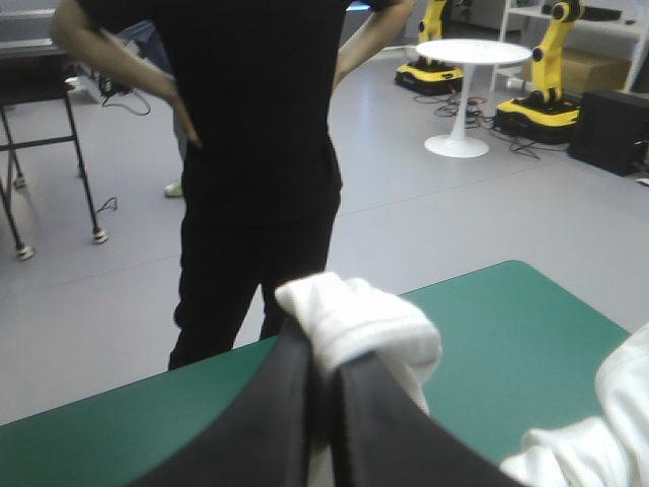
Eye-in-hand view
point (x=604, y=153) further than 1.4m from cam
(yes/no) Yes
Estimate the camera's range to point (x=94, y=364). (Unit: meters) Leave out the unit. 2.07
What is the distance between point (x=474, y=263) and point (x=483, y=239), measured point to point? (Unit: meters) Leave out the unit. 0.24
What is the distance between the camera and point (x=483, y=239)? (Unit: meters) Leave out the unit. 2.76
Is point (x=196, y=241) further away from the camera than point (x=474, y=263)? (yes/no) No
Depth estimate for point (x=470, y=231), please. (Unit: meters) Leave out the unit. 2.83
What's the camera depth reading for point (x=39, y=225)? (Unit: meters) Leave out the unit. 3.08
